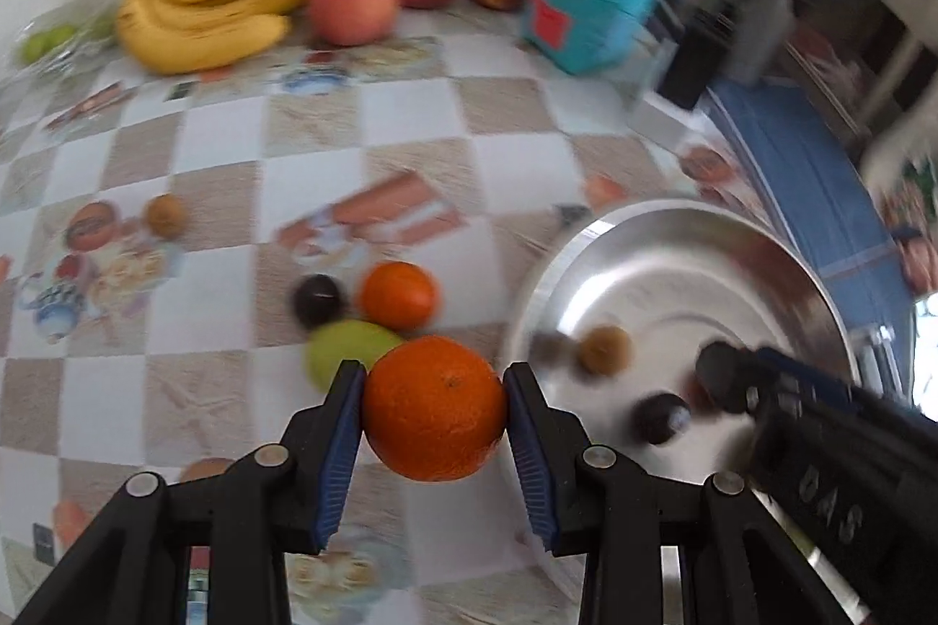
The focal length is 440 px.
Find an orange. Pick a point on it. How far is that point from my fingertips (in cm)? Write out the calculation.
Where the fingertips would meet: at (428, 371), depth ≈ 13.1 cm
Orange: at (431, 400), depth ≈ 10.7 cm
Forward = object depth - fingertip depth = 10.7 - 13.1 = -2.4 cm
Right of the fingertips ≈ 0.1 cm
Down from the fingertips ≈ 0.1 cm
Total distance = sqrt(forward^2 + right^2 + down^2) = sqrt((-2.4)^2 + 0.1^2 + 0.1^2) = 2.4 cm
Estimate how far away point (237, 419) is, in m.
0.191
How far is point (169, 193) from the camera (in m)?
0.251
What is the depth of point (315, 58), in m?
0.316
